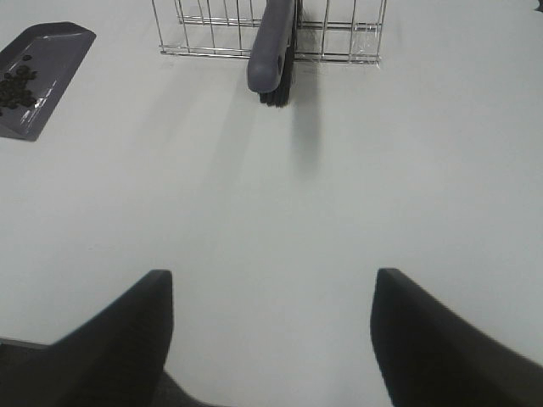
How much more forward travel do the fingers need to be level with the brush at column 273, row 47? Approx. 28.0 centimetres
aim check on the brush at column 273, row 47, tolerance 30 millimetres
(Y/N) N
